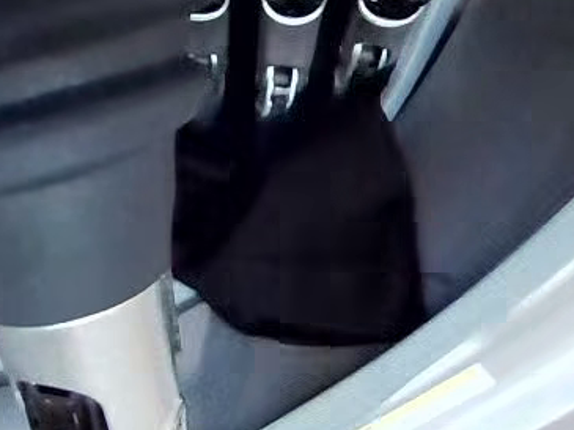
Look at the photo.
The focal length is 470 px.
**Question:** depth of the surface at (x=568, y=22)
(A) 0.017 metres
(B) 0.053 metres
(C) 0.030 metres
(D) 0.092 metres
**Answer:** (D)

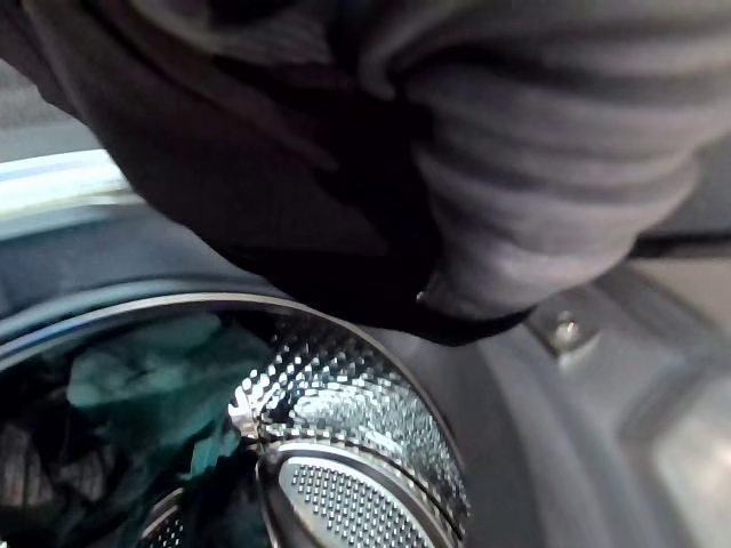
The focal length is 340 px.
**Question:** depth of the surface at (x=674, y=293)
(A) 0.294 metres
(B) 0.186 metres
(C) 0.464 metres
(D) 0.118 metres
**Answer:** (D)

